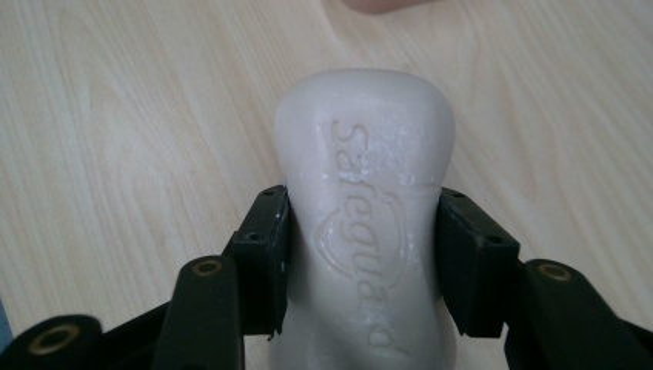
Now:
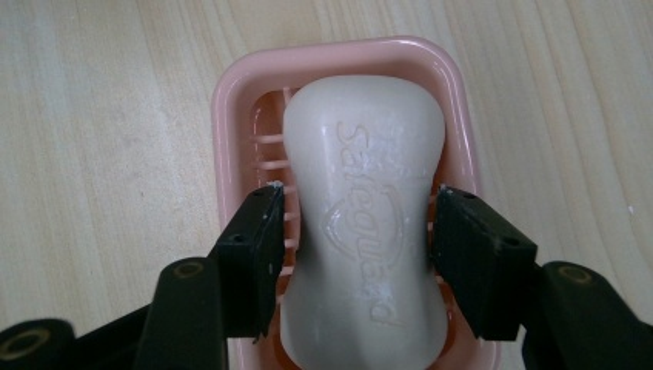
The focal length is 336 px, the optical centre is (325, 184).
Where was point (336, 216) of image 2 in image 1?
moved
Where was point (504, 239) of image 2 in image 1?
on the gripper
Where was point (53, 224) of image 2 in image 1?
out of view
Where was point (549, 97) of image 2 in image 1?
out of view
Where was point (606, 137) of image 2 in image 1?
out of view
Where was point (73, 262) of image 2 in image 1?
out of view
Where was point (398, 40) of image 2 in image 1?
out of view
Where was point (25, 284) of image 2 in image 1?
out of view
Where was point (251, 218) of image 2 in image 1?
on the gripper
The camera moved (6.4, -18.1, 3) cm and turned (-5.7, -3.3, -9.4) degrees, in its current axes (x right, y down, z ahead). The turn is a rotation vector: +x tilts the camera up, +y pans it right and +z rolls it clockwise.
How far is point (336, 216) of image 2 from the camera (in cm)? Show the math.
In image 1: it moved, so can't triangulate
Depth by eye: about 7.8 cm
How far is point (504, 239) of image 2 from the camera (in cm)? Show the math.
In image 1: it moves with the camera, so can't triangulate
Depth by eye: about 6.7 cm
